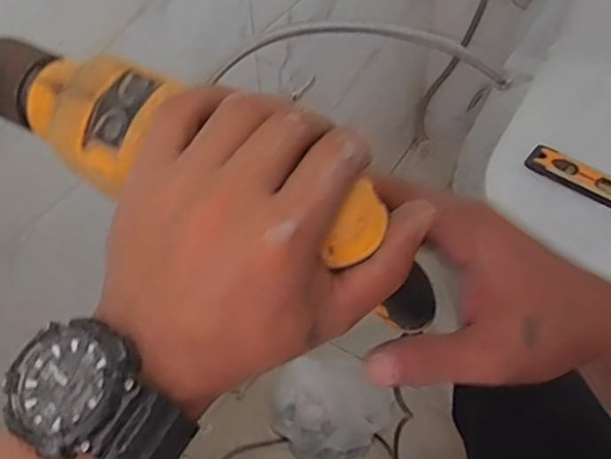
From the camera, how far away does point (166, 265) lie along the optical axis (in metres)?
0.218

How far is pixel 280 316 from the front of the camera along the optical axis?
0.217m

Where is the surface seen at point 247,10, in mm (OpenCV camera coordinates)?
(-63, -239, 665)

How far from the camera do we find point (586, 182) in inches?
30.97

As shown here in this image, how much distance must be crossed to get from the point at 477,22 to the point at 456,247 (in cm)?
105.0

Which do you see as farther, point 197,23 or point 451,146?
point 451,146

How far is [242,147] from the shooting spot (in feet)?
0.716

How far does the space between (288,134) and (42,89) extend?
13.1 centimetres

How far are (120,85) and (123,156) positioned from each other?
0.110 feet

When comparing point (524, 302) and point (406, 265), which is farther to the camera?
point (524, 302)

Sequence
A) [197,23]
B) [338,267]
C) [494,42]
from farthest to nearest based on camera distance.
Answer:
1. [494,42]
2. [197,23]
3. [338,267]

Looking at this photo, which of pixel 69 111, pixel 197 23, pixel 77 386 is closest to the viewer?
pixel 77 386

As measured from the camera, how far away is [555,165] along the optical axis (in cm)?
80.3

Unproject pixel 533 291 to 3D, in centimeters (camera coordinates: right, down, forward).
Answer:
(10.7, 2.9, 27.9)

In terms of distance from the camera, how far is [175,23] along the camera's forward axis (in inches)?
22.80

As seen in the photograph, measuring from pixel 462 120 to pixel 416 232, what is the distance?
1.263 meters

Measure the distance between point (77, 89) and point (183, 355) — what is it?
126 mm

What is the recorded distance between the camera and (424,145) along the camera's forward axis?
139.3 centimetres

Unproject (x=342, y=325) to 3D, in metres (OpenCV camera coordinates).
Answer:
(0.015, 0.038, 0.238)

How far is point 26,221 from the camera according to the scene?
1.642 ft

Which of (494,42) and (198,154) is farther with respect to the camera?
(494,42)

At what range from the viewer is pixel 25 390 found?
0.220 m

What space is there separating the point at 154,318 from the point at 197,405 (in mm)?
38
